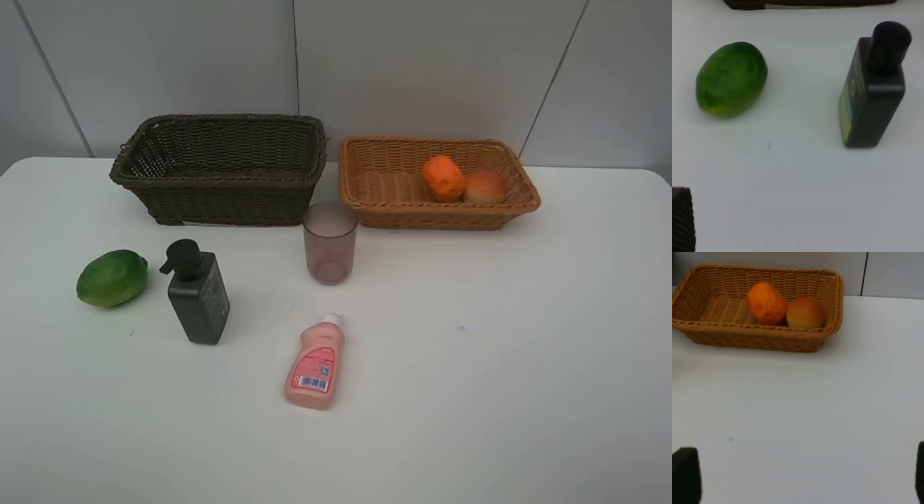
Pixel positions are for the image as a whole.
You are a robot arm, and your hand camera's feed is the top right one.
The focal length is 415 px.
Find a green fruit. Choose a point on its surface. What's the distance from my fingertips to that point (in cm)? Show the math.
Where the fingertips would meet: at (810, 197), depth ≈ 12.4 cm
Green fruit: at (731, 78), depth ≈ 38.8 cm
Forward = object depth - fingertip depth = 38.8 - 12.4 = 26.4 cm
Right of the fingertips ≈ -6.7 cm
Down from the fingertips ≈ -4.7 cm
Distance = sqrt(forward^2 + right^2 + down^2) = sqrt(26.4^2 + (-6.7)^2 + (-4.7)^2) = 27.6 cm
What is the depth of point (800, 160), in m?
0.42
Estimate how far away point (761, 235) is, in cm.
37.5
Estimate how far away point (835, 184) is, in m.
0.41
